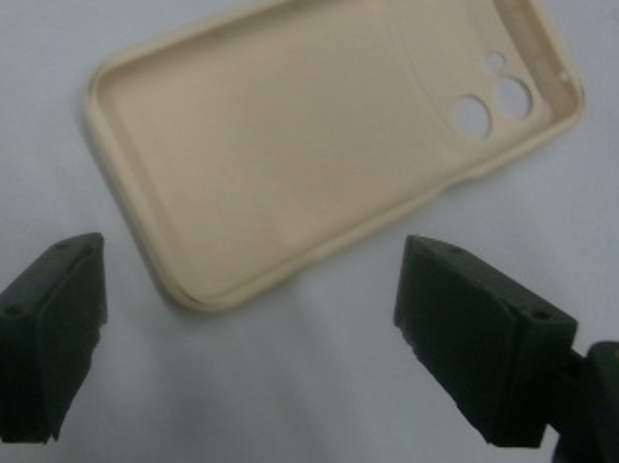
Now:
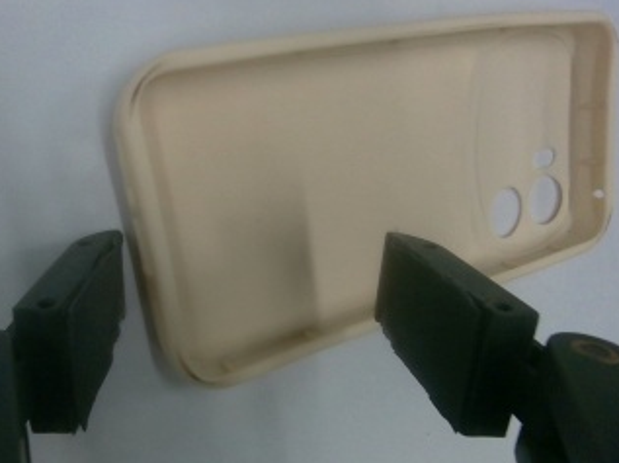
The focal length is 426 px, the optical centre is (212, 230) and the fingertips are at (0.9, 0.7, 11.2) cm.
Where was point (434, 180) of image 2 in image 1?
[383, 107]
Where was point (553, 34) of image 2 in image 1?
out of view
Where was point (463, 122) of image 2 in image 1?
[392, 53]
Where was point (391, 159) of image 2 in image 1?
[332, 100]
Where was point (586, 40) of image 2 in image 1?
out of view
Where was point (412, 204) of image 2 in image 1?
[368, 131]
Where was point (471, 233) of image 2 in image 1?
[442, 144]
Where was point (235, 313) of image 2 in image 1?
[225, 253]
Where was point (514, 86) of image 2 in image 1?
[431, 12]
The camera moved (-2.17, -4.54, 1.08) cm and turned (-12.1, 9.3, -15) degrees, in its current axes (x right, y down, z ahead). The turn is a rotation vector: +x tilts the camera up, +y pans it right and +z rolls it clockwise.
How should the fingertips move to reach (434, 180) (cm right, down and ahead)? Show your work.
In image 1: (383, 107)
Lens distortion: small
With the camera's turn undone = (383, 107) rotated by (12.1, -9.3, 15) degrees = (355, 55)
Shift in y = 55 − 180 = -125 px
Pixels from centre = 55 − 230 = -175 px
Depth = (focal length × move down − pixels from centre × move ahead) ÷ shift = (426 × (-4.54) − (-175) × 1.08) ÷ (-125) = (-1934.04 − (-189)) ÷ (-125) = -1745.04 ÷ (-125) = 14.0 cm
Right of the camera = (x − centre x) × depth ÷ focal length = (434 − 212) × 14.0 ÷ 426 = 7.3 cm
Down from the camera = (y − centre y) × depth ÷ focal length = (180 − 230) × 14.0 ÷ 426 = -1.6 cm
Offset = (right, down, depth) − fingertips = (7.3, -1.6, 14.0) − (0.9, 0.7, 11.2) = (6.4, -2.3, 2.8) cm
Would the fingertips close on that exact spot? no
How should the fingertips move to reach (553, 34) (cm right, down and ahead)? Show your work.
In image 1: out of view, so can't triangulate
Estimated depth ≈ 14.6 cm
Right of the camera = (x − centre x) × depth ÷ focal length = (553 − 212) × 14.6 ÷ 426 = 11.7 cm
Down from the camera = (y − centre y) × depth ÷ focal length = (34 − 230) × 14.6 ÷ 426 = -6.7 cm
Offset = (right, down, depth) − fingertips = (11.7, -6.7, 14.6) − (0.9, 0.7, 11.2) = (10.8, -7.4, 3.4) cm
Would the fingertips close on that exact spot? no
